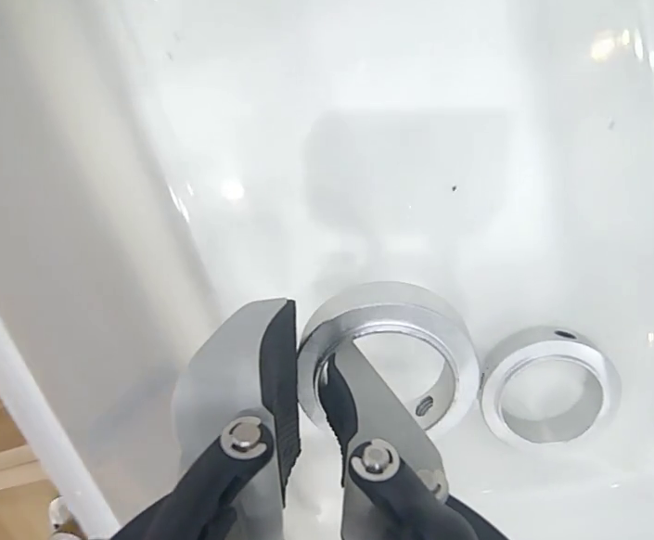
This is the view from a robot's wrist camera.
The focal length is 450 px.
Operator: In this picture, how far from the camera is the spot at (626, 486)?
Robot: I'd estimate 17.6 centimeters.
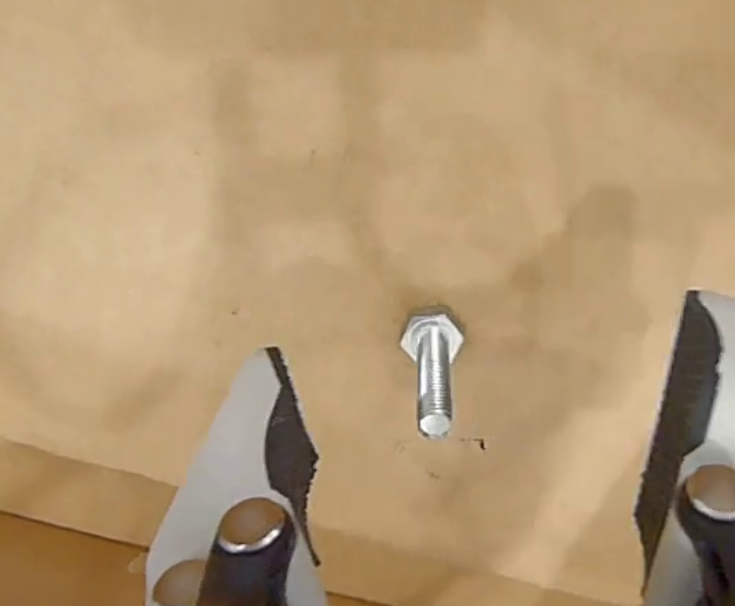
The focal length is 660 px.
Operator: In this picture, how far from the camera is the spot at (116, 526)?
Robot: I'd estimate 19.5 centimeters.
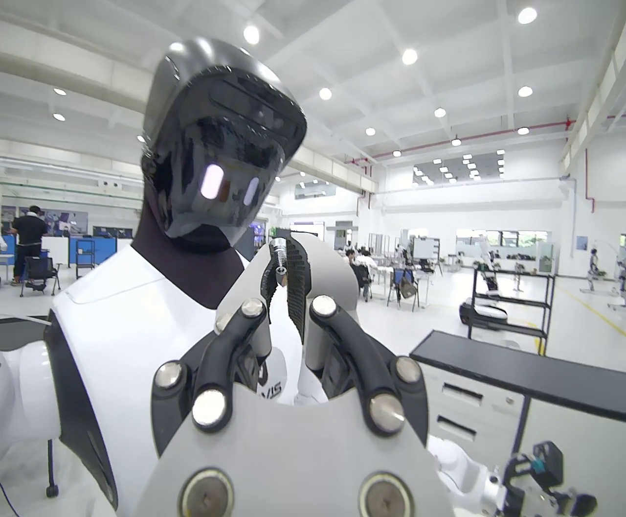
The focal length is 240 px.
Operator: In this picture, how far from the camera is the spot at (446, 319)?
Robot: I'd estimate 388.6 centimeters.
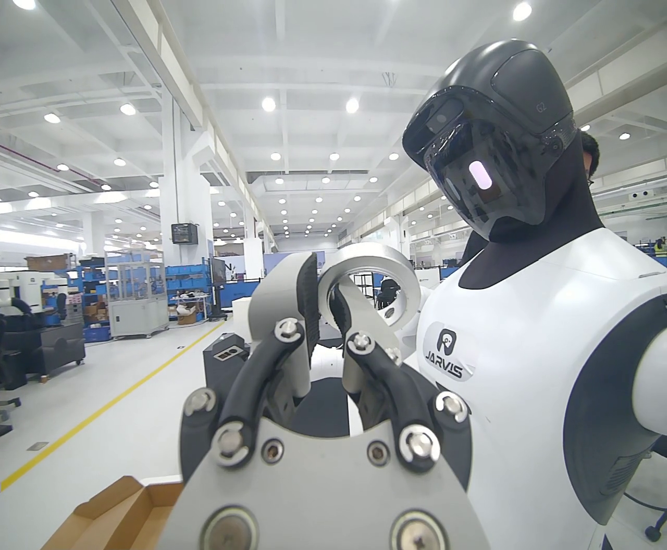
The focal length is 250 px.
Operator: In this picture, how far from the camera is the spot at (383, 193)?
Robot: I'd estimate 860.9 centimeters.
